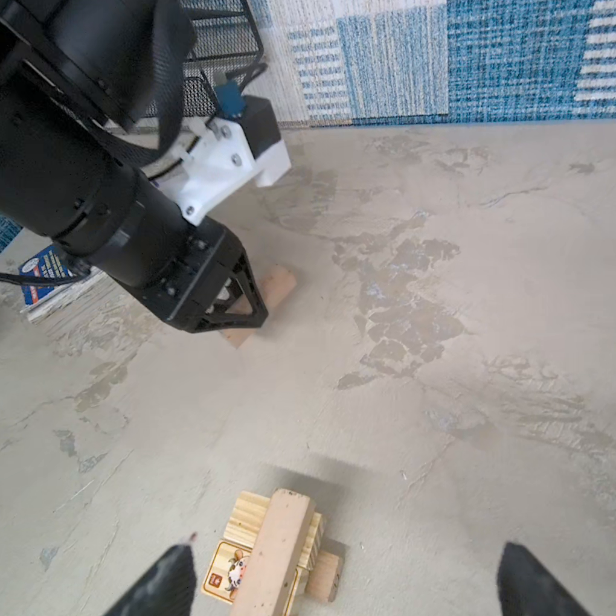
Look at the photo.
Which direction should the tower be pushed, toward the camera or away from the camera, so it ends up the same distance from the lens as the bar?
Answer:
away from the camera
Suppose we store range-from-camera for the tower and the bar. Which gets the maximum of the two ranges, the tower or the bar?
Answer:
the bar
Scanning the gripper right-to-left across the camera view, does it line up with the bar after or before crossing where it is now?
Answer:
after
